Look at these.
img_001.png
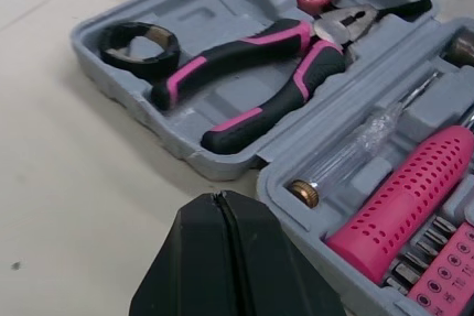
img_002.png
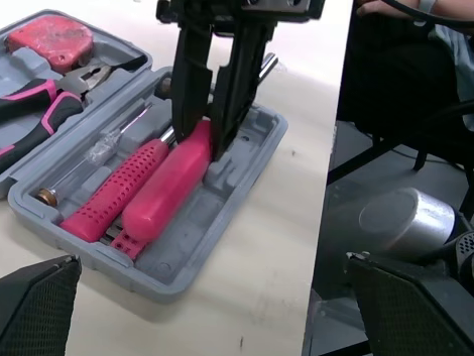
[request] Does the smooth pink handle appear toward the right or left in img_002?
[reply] left
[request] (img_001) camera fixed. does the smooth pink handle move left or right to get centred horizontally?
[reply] left
